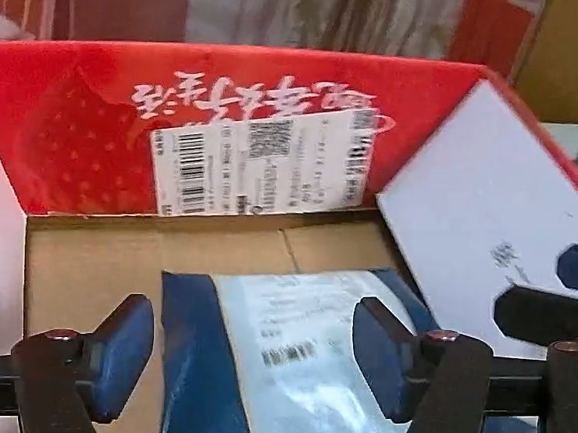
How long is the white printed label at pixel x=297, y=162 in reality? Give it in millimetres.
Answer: It's about 133 millimetres long.
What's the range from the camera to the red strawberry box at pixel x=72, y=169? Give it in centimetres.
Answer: 31.9 centimetres from the camera.
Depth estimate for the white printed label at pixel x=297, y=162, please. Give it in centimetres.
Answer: Depth: 35.1 centimetres.
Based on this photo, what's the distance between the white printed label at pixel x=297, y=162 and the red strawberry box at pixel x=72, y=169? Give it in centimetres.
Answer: Close to 13.2 centimetres.
